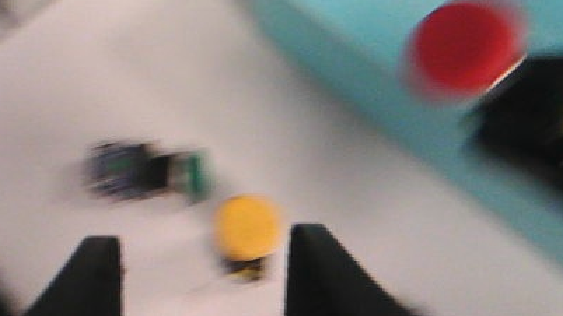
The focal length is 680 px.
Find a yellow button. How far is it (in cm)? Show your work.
Location: (245, 221)
Opposite edges: (248, 195), (248, 260)
Span in the image = 260 - 195 = 65 px
Physical span ≈ 3.7 cm
Depth = focal length * physical span / span in the image = 680 * 3.7 / 65 = 38.7 cm
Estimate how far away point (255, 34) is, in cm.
54.5
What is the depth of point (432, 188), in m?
0.483
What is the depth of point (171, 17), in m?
0.553
